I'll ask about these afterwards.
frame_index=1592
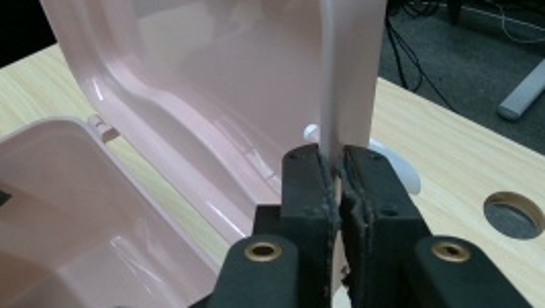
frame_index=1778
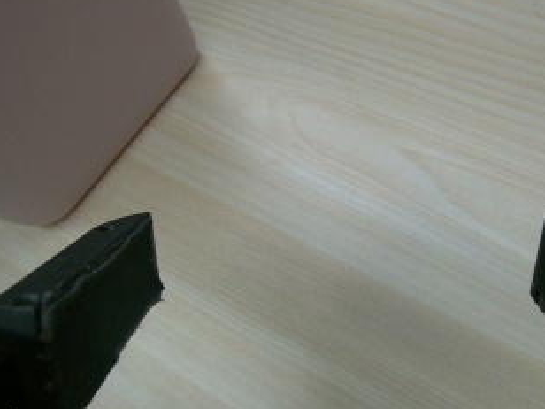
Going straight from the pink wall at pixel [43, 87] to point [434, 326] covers 20.2 centimeters.
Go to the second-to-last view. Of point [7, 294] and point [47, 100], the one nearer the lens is point [7, 294].
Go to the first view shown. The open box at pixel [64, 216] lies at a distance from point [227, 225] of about 16.6 centimeters.
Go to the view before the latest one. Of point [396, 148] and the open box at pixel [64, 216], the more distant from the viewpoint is point [396, 148].
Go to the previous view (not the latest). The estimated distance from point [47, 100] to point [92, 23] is 26.2 centimeters.
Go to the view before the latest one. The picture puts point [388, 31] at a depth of 173.8 centimeters.
